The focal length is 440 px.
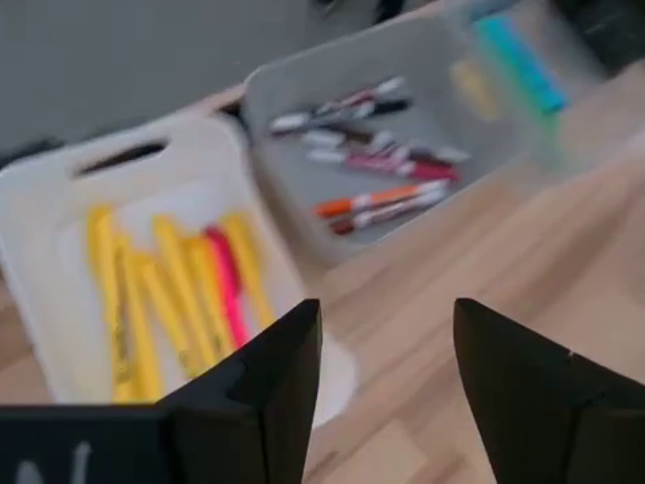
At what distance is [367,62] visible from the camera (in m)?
0.36

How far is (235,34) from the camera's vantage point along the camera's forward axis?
137.1cm

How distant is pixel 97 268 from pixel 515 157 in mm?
313

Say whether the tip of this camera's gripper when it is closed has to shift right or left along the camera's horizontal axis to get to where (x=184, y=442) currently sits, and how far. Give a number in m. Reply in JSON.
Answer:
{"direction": "left", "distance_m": 0.029}

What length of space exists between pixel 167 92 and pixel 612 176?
3.813ft

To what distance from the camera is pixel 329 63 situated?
13.00 inches

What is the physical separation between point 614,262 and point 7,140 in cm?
131.5

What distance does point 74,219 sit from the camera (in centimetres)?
29.5

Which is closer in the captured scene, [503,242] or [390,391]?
[390,391]

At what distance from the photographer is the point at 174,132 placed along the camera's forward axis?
272mm

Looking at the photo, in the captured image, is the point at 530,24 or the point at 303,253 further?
the point at 530,24

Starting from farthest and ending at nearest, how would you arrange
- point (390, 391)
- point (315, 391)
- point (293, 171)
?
point (293, 171) > point (390, 391) > point (315, 391)

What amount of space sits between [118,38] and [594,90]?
1.25 meters

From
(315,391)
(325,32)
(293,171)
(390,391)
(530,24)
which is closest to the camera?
(315,391)

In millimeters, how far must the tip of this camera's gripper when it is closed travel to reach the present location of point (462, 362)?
20

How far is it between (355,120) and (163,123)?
17.3cm

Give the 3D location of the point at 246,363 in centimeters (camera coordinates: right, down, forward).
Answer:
(-1.2, 2.0, 7.1)

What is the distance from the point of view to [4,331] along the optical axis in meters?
0.28

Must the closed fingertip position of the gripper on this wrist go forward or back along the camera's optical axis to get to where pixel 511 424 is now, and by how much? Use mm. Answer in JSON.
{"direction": "back", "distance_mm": 33}

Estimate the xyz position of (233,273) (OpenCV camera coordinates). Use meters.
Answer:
(-0.062, 0.022, 0.312)

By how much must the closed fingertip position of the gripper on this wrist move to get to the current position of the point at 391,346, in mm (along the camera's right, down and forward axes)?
(37, 62, 230)

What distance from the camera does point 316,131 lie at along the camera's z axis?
0.36 metres

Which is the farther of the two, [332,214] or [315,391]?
[332,214]

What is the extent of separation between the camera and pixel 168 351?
0.29 metres

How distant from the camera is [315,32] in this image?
56.96 inches

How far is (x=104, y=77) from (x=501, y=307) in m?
1.25

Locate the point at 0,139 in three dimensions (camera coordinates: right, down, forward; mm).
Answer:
(-792, -254, 1122)
